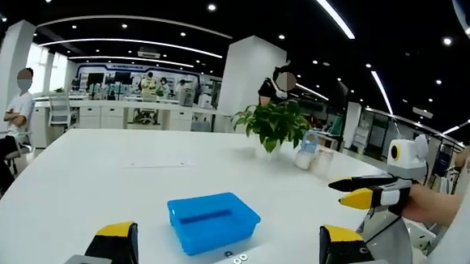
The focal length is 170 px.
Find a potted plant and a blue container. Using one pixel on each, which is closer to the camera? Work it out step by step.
Potted plant: pixel (278, 123), depth ≈ 78.0 cm
Blue container: pixel (207, 223), depth ≈ 35.8 cm
Depths: 35.8 < 78.0
Answer: blue container
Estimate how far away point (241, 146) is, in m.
1.083
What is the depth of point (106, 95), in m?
4.213
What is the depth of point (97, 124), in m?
2.032
